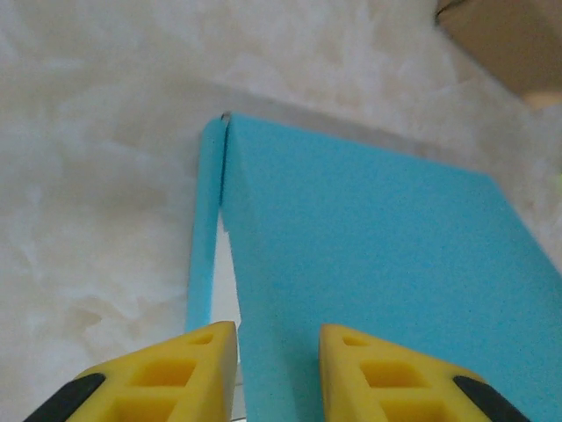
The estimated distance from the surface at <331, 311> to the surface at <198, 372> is 5.8 centimetres.
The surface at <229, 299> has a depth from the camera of 17.8 centimetres.
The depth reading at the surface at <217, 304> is 17.5 centimetres.
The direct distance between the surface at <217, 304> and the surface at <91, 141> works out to 9.6 centimetres.
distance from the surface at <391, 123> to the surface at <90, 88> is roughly 18.0 centimetres
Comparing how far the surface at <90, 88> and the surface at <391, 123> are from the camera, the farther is the surface at <391, 123>.
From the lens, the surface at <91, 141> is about 14.9 centimetres away.
